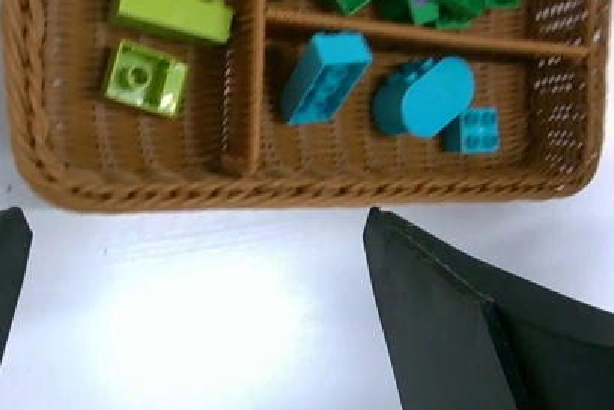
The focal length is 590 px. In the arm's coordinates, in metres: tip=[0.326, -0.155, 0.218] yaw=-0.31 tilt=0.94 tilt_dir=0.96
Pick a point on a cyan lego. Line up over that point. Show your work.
Cyan lego: pixel (333, 64)
Where the gripper would land: (91, 189)
Gap right in the picture ≈ 0.135 m
Gap up in the picture ≈ 0.067 m
Picture right, in the arm's axes = (cos(yaw), sin(yaw)) = (cos(-0.31), sin(-0.31)) = (0.952, -0.305)
Picture up, in the arm's axes = (-sin(yaw), cos(yaw)) = (0.305, 0.952)
Move = gap right × picture right + gap up × picture up = 0.135 × (0.952, -0.305) + 0.067 × (0.305, 0.952) = (0.149, 0.023) m
New position = tip + move = (0.326, -0.155) + (0.149, 0.023) = (0.475, -0.132) m
Distance to move = √(0.149² + 0.023²) = 0.151 m
Lined up before moving (within 0.02 m)? 0.151 ≥ 0.02, so no
